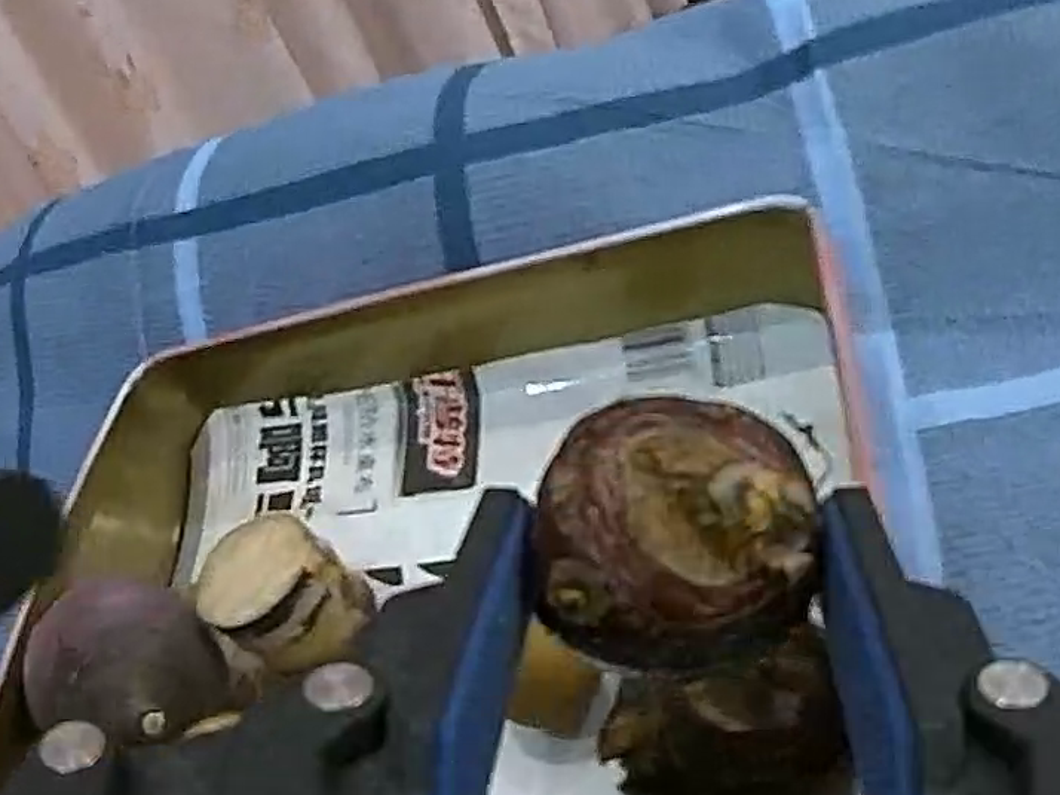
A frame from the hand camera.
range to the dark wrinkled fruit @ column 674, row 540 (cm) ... 10.3
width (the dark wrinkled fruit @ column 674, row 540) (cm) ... 3.4
